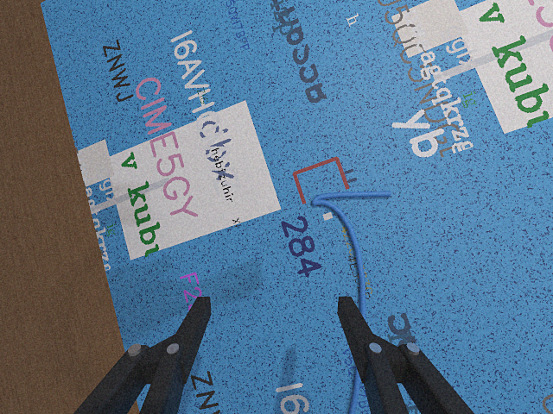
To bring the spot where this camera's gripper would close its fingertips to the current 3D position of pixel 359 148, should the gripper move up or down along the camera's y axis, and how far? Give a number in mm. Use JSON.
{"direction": "up", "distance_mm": 110}

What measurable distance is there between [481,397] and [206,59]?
0.407 m

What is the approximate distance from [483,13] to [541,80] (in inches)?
3.08

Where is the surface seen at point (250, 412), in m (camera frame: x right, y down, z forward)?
(-0.025, 0.199, 0.235)

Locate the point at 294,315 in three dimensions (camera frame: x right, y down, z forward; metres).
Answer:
(0.017, 0.104, 0.233)

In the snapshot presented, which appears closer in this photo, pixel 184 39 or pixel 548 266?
pixel 548 266

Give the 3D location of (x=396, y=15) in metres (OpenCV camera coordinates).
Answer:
(0.114, -0.182, 0.232)

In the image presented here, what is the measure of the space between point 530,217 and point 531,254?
0.030 m

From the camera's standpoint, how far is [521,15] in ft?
0.701

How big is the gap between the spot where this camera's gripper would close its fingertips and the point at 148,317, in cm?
19.4

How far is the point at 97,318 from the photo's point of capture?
1.315 metres

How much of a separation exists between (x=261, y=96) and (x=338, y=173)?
0.369 feet

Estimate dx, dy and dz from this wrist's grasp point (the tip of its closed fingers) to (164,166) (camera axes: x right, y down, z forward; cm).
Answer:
(-12.0, -9.8, 13.0)

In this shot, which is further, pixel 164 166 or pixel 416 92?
pixel 164 166

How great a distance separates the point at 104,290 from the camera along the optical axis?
4.322ft

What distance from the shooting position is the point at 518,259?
20.5 cm

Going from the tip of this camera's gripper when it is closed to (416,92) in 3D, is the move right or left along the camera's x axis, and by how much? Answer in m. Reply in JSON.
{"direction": "right", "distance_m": 0.131}

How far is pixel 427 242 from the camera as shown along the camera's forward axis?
21.7 centimetres

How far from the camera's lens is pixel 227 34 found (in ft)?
0.853

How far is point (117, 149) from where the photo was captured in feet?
0.904

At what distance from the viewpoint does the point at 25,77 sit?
1.484 m

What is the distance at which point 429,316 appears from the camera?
0.214 metres

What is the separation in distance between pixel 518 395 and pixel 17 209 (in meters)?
2.137

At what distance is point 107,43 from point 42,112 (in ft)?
5.602
